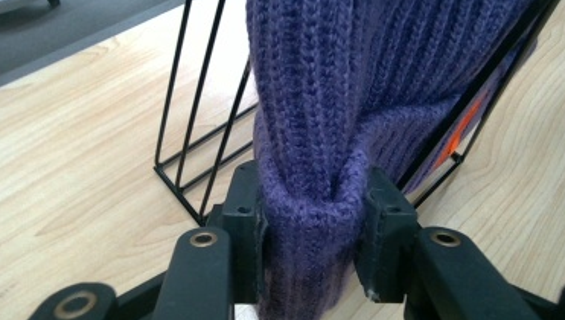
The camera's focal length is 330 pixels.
In this photo, does the fabric at [344, 99] lie less than 3.5 centimetres from the point the shot was taken from? True or false?
false
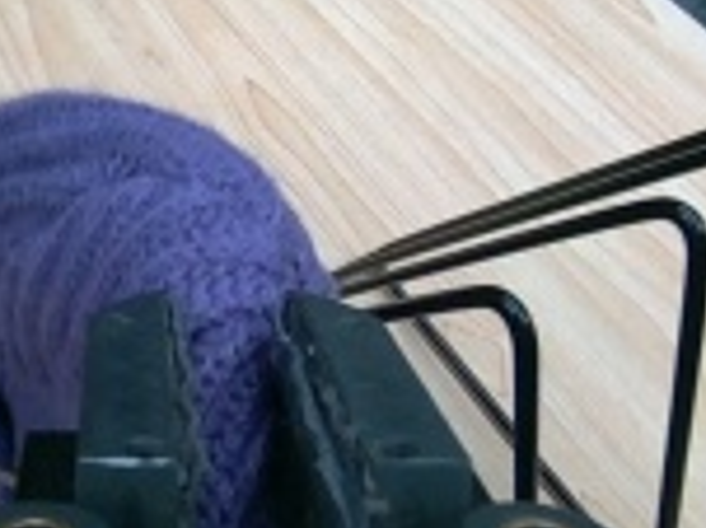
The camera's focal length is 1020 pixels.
In this photo, does point [474, 418] lie less than 65 centimetres from the point the shot was taken from? True or false?
true
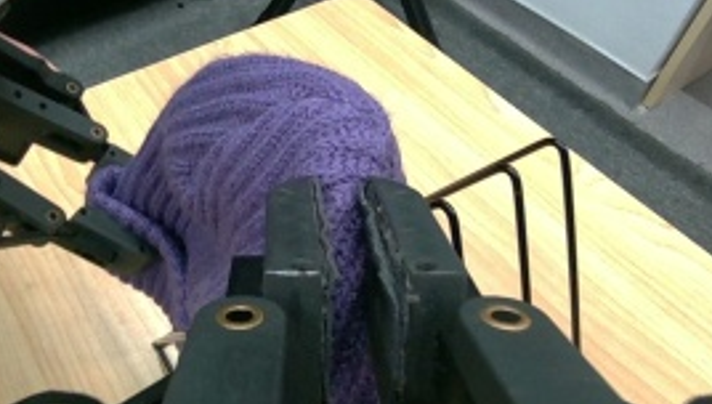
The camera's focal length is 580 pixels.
In this photo, does the beanie at [261, 136] lie less than 6 centimetres from the point the shot was taken from? True or false?
false
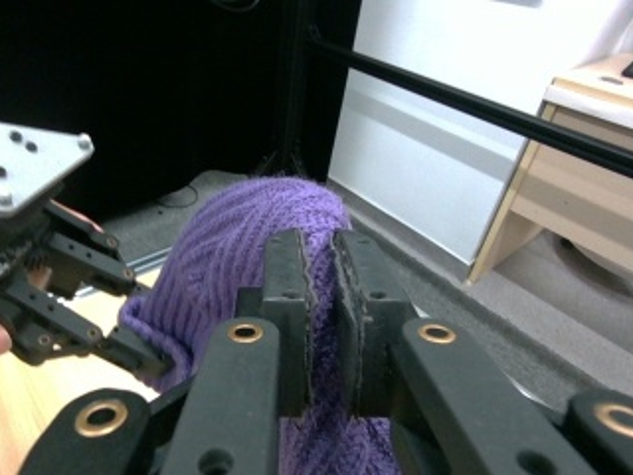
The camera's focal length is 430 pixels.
In this photo, does point [343, 369] lie less than 6.2 centimetres from the point the shot was taken from? True or false?
false
